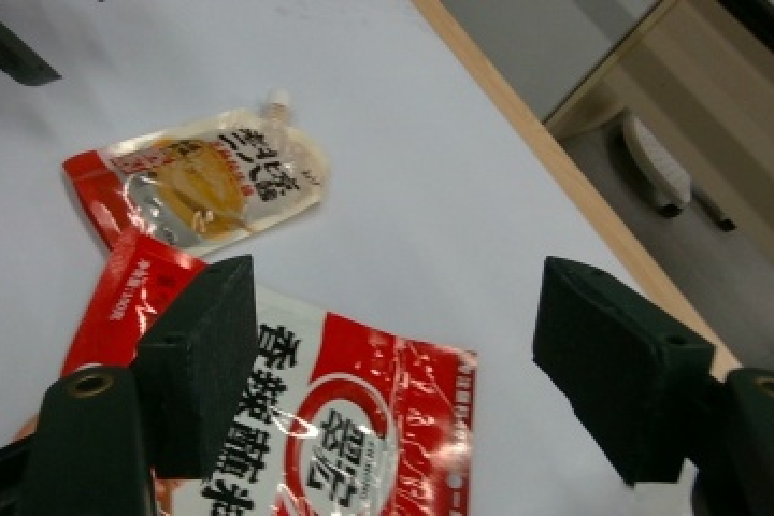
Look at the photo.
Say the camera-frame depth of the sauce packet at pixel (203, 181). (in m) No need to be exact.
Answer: 0.29
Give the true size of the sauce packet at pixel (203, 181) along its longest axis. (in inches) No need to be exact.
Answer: 6
